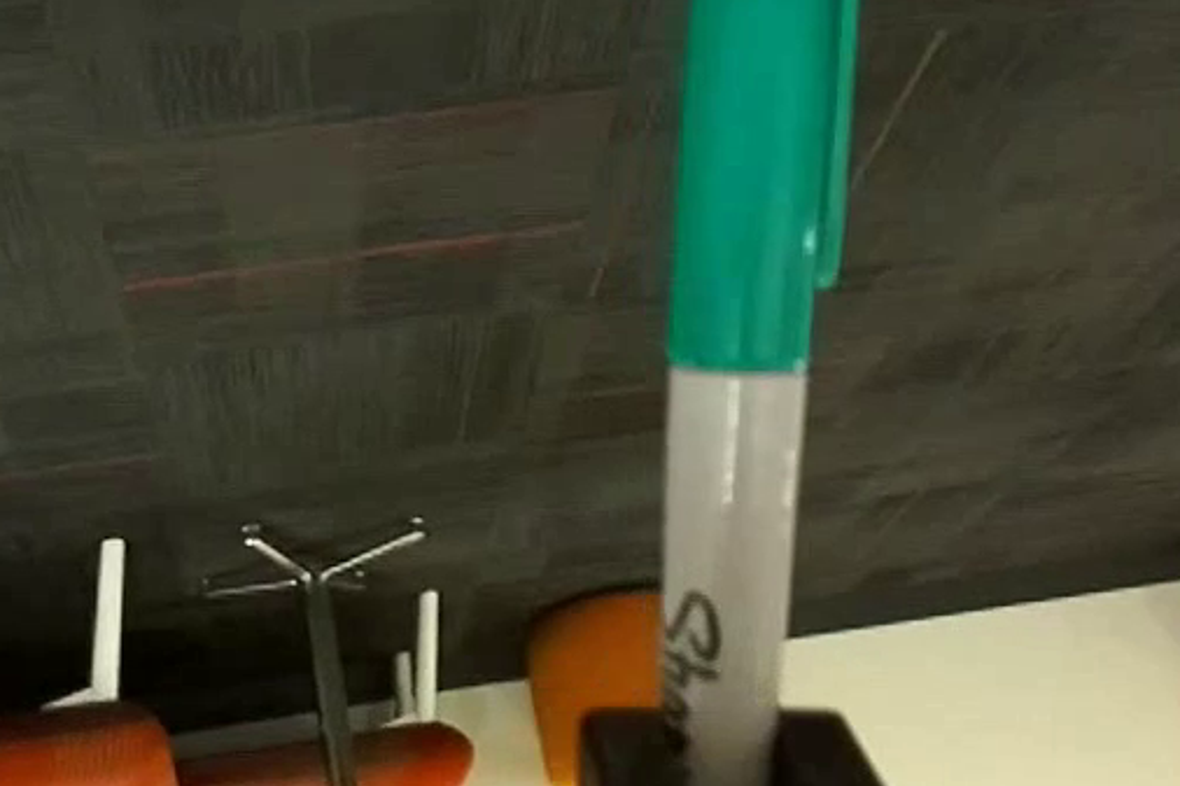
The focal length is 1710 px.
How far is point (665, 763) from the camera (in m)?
0.155
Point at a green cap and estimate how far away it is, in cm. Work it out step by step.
Location: (773, 10)
Edges: (685, 76), (850, 87)
Size in pixels = sqrt((850 - 685)^2 + (87 - 76)^2) = 165 px
True size ≈ 1.4 cm
Depth = focal length * true size / size in pixels = 1710 * 1.4 / 165 = 14.5 cm
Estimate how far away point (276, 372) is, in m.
2.570
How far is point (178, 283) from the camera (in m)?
2.248
